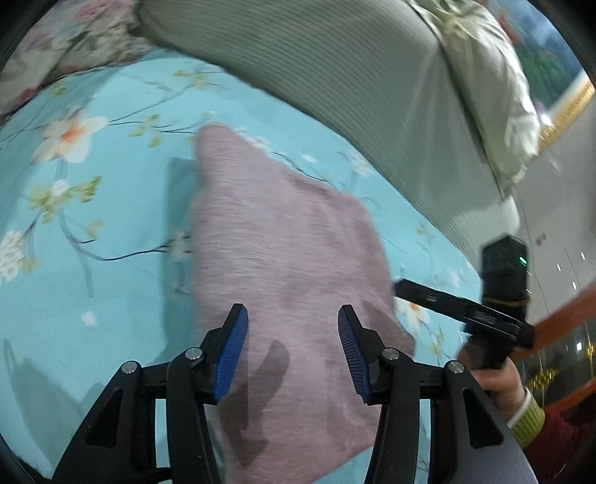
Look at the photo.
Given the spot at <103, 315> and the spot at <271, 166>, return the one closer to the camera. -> The spot at <103, 315>.
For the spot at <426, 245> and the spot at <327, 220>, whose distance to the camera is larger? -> The spot at <426, 245>.
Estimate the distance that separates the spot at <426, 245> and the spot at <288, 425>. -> 0.491 metres.
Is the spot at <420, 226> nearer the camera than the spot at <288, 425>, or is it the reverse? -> The spot at <288, 425>.
